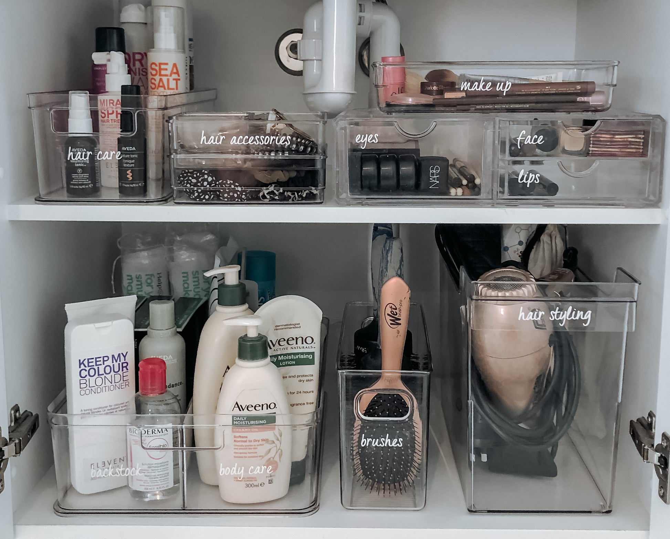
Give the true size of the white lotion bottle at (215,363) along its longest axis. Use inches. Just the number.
8.8

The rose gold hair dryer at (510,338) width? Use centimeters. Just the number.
7.6

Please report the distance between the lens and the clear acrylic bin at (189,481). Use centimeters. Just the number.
107.3

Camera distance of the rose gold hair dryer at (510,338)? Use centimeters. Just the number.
100.1

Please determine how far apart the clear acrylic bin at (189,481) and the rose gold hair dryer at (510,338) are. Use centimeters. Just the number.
36.4

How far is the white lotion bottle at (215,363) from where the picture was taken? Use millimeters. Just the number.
1049

